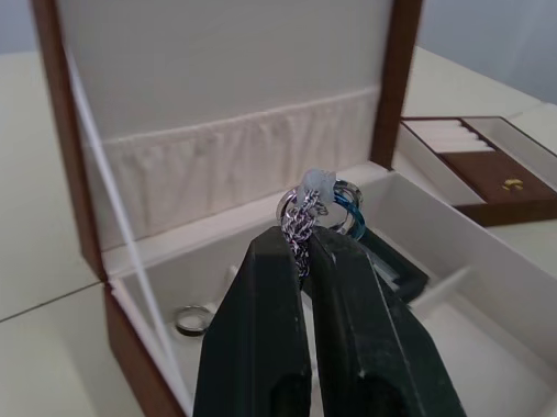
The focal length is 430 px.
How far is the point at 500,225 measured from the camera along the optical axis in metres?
0.399

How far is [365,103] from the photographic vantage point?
31.5 centimetres

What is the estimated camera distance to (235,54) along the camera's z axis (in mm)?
230

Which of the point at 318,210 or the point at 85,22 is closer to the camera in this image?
the point at 318,210

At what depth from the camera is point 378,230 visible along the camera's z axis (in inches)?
13.55

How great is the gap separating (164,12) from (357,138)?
177 millimetres

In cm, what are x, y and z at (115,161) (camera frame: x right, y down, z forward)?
(-7.9, -2.3, 20.7)

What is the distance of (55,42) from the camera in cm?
15.3

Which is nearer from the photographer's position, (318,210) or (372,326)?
(372,326)

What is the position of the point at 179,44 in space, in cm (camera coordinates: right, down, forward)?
(-4.8, -7.9, 20.6)

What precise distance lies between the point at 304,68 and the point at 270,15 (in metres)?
0.043

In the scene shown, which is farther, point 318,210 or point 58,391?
point 58,391

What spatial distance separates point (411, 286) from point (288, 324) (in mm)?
238

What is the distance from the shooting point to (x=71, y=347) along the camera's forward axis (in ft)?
0.794

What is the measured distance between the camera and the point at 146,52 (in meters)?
0.196

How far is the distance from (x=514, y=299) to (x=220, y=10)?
0.799 ft

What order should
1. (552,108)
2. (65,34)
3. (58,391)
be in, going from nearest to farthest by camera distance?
(65,34), (58,391), (552,108)

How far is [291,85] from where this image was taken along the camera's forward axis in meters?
0.266

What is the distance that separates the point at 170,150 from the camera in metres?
0.226

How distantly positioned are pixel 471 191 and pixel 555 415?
0.742ft

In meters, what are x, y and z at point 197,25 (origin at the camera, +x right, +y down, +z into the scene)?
(-0.040, -0.089, 0.208)

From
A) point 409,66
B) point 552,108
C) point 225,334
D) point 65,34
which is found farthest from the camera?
point 552,108

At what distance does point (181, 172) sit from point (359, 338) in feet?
0.615
